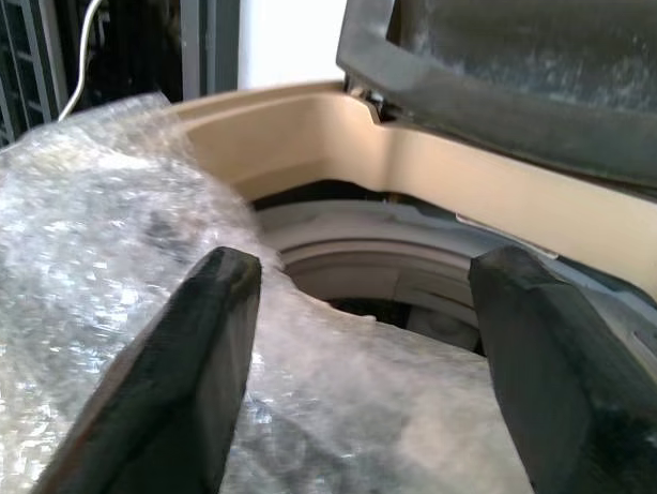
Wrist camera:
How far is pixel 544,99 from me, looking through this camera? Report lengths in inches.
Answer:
14.0
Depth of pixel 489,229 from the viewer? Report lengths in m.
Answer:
0.422
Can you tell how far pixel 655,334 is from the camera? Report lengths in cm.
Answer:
34.1
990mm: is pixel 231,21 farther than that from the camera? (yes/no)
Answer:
no
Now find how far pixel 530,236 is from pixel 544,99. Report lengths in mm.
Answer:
121
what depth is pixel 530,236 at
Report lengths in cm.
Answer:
39.7
